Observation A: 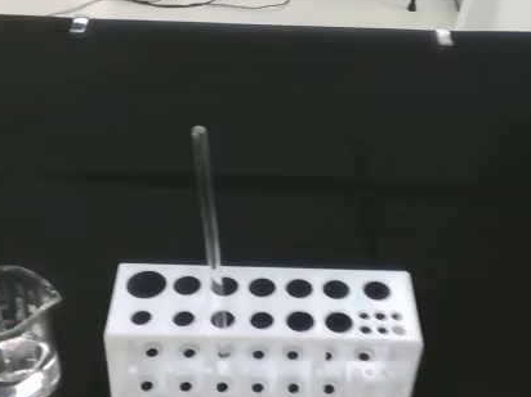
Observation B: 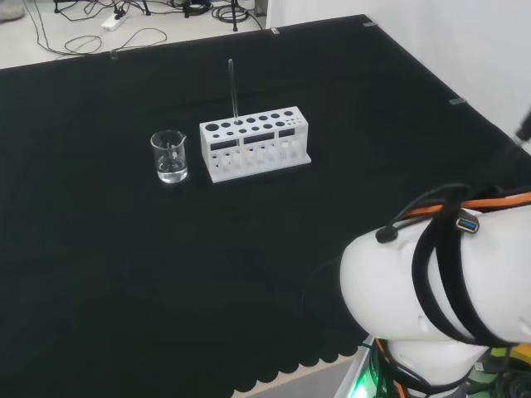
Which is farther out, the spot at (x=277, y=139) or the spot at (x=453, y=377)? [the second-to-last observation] the spot at (x=277, y=139)
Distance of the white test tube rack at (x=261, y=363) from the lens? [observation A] 588 mm
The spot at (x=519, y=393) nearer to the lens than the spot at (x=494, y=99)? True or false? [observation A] true
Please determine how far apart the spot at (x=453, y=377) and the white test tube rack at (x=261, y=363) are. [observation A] 173 mm
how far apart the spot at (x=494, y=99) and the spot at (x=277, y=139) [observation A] 289 mm
